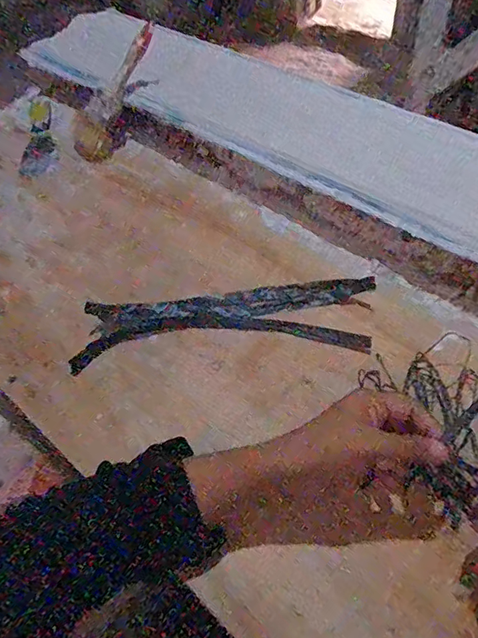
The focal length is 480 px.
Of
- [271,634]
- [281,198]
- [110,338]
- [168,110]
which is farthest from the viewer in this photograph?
[168,110]

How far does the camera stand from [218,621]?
13.99 inches

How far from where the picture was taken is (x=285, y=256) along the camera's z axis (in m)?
0.574

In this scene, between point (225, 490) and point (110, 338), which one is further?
point (110, 338)

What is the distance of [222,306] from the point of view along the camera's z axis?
0.510 metres

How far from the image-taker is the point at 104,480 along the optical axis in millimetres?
368

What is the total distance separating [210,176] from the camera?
0.625 meters

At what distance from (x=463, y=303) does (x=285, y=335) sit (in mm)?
185

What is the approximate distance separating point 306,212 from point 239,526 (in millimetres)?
361

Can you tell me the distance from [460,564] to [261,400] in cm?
20.4

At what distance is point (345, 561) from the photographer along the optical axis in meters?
0.370

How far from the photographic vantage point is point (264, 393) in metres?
0.459

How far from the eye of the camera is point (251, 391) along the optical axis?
460 millimetres

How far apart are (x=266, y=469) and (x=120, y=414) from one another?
0.473 feet

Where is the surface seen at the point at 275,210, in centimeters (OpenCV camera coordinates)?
(4.5, -13.4, 59.3)

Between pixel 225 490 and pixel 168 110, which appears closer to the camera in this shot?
pixel 225 490

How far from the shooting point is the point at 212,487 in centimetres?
38.5

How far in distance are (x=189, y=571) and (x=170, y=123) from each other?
0.547 m

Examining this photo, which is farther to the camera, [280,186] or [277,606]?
[280,186]

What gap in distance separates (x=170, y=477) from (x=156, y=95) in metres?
0.530

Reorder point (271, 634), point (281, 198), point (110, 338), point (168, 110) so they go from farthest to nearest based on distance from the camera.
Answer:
1. point (168, 110)
2. point (281, 198)
3. point (110, 338)
4. point (271, 634)

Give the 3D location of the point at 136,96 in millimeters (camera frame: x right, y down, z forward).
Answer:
(-143, -308, 665)

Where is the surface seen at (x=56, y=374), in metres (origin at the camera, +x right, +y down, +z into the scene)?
(-0.181, 0.055, 0.478)
